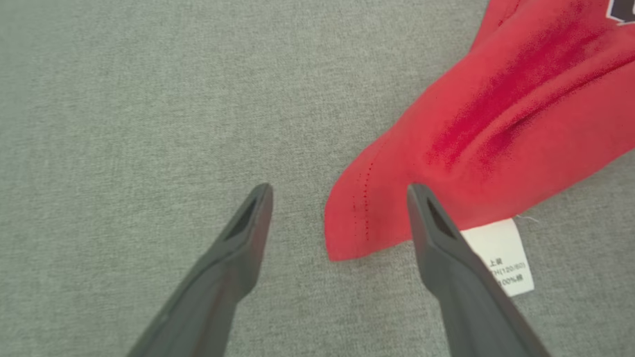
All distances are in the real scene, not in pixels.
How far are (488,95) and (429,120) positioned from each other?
0.098ft

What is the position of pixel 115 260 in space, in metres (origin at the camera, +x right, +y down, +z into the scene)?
(-0.087, 0.035, 0.150)

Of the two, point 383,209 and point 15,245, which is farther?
point 15,245

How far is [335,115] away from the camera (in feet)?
0.55

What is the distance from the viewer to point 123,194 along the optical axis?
0.16 metres

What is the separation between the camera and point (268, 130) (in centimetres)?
16.6

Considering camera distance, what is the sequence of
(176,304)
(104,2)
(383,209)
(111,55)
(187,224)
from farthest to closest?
(104,2) > (111,55) > (187,224) > (383,209) > (176,304)

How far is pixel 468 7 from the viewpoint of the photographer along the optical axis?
0.19m

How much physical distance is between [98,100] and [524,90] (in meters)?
0.21

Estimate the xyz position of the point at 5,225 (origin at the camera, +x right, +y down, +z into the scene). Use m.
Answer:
(-0.146, 0.022, 0.161)

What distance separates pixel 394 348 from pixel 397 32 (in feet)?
0.53

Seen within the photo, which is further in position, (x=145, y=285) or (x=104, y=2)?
(x=104, y=2)

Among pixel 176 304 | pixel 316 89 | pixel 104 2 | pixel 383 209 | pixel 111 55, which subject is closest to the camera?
pixel 176 304

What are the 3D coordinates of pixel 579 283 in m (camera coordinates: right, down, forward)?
(0.109, 0.044, 0.134)

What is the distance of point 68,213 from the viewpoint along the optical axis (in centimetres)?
15.9

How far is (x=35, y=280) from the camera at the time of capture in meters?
0.15

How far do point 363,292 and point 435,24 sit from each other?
0.502 feet

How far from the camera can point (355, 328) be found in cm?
13.4

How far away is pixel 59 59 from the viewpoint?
199 millimetres

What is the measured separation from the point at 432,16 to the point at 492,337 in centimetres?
18.5

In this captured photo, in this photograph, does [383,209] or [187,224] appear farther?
[187,224]

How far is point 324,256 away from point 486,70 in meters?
0.10

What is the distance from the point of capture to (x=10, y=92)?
0.634ft
